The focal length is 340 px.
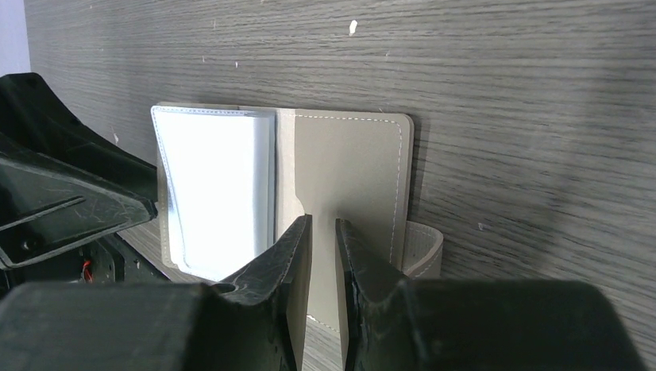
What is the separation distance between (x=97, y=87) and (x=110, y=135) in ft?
0.17

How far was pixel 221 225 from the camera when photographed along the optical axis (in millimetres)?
186

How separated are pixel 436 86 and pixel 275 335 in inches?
3.88

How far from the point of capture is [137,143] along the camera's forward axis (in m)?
0.29

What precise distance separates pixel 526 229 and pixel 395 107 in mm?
63

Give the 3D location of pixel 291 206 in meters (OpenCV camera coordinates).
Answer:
(-0.018, 0.010, 0.169)

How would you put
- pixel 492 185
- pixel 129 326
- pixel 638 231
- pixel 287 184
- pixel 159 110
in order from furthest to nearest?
pixel 159 110 → pixel 287 184 → pixel 492 185 → pixel 638 231 → pixel 129 326

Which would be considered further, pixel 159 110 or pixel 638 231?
pixel 159 110

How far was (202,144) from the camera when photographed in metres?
0.18

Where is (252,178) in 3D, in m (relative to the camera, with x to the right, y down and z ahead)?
(-0.037, -0.003, 0.169)

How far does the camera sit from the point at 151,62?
0.849ft

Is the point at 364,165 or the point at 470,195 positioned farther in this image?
the point at 364,165

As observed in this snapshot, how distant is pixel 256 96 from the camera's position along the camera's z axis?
0.19 metres

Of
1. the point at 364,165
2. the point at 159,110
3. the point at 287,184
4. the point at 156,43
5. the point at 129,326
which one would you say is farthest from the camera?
the point at 156,43

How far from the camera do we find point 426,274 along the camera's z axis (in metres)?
0.12

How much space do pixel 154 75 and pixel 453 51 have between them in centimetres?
22.7

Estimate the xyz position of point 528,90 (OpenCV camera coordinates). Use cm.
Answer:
(6.1, -2.9, 10.4)

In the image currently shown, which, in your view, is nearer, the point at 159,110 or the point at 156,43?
the point at 159,110

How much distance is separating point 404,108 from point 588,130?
0.191ft

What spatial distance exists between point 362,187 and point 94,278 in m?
0.38

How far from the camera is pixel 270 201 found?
0.576 ft

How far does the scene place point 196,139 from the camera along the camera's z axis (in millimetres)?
181

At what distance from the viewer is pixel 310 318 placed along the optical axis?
7.05 inches
